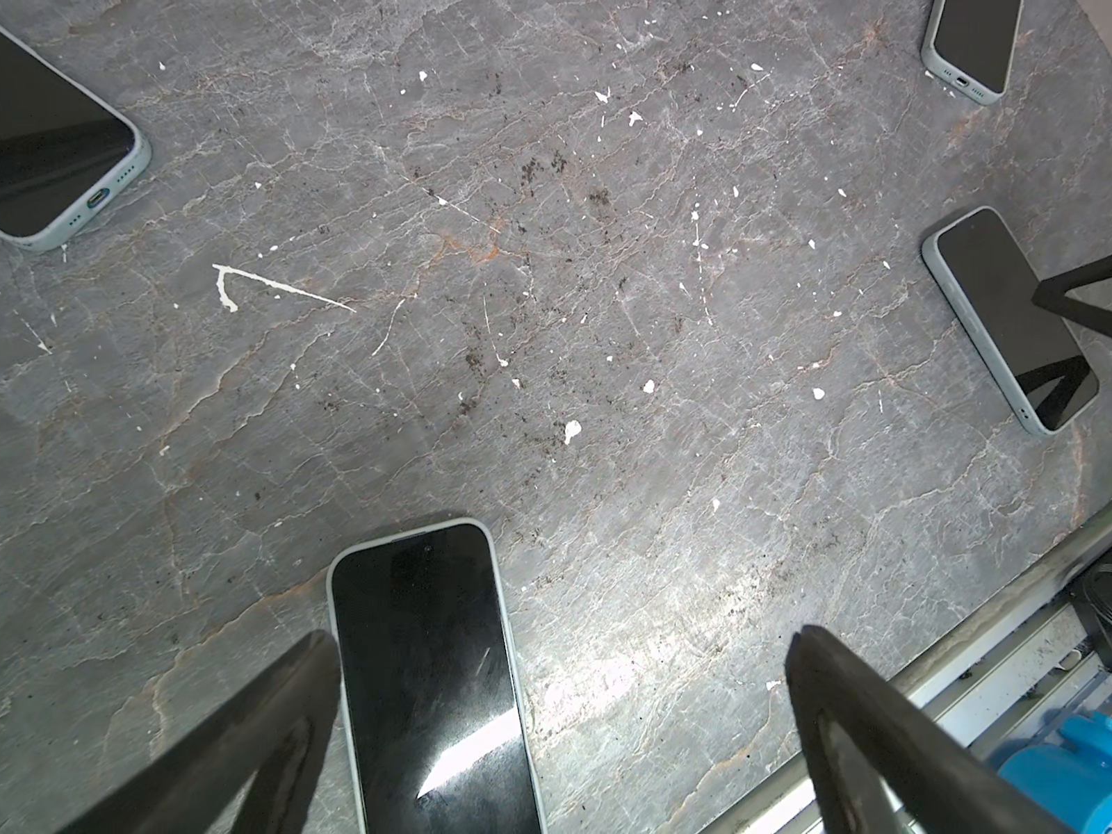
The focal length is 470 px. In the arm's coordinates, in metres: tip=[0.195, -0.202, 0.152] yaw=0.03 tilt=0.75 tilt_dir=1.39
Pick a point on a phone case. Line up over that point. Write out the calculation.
Phone case: pixel (125, 172)
Spot straight below the gripper: (506, 587)
Offset right in the image ≈ -0.190 m
Offset up in the image ≈ 0.182 m
Image right, in the arm's axes = (cos(yaw), sin(yaw)) = (cos(0.03), sin(0.03)) = (1.000, 0.030)
Image up, in the arm's axes = (-sin(yaw), cos(yaw)) = (-0.030, 1.000)
Move = offset right × image right + offset up × image up = -0.190 × (1.000, 0.030) + 0.182 × (-0.030, 1.000) = (-0.195, 0.176) m
Target = tip + move = (0.195, -0.202) + (-0.195, 0.176) = (0.000, -0.026) m
Length of the move = √((-0.195)² + 0.176²) = 0.263 m
Lined up already (within 0.02 m)? 0.263 ≥ 0.02, so no
